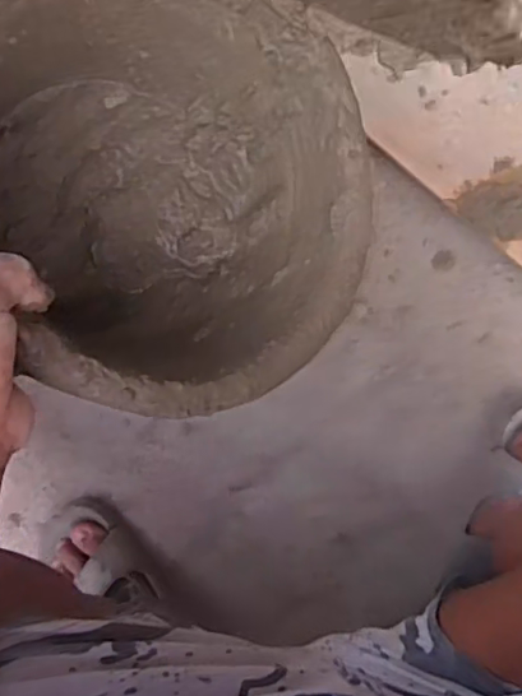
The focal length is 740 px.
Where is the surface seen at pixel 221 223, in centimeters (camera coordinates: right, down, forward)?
(-2.7, -8.3, 49.6)

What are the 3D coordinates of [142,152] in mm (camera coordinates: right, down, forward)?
(-77, -127, 480)

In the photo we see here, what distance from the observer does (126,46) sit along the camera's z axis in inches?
17.68

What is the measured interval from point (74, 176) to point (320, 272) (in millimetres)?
175

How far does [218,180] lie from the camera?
1.632ft

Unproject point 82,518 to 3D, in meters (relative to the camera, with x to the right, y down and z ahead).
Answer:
(-0.171, 0.163, 0.696)

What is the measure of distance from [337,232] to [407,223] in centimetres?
20.7

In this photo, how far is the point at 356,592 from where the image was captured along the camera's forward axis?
0.696 m

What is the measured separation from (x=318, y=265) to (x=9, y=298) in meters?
0.198

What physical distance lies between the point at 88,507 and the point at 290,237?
0.370 meters

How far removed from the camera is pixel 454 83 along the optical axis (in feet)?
1.806

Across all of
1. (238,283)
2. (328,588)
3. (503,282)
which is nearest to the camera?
(238,283)

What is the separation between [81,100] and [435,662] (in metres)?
0.421

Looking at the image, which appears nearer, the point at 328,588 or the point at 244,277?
the point at 244,277

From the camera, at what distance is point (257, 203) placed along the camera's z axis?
48.8 cm

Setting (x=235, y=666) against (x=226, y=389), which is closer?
(x=226, y=389)

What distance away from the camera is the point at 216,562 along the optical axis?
70.8 centimetres

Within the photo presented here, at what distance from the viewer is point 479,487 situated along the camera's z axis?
2.108 ft

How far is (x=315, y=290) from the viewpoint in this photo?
440mm

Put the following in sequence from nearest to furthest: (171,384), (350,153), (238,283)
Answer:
(171,384) < (350,153) < (238,283)

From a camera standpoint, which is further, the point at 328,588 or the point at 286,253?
the point at 328,588

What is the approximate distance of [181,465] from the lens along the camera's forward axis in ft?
2.331

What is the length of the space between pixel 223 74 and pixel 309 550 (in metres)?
0.433
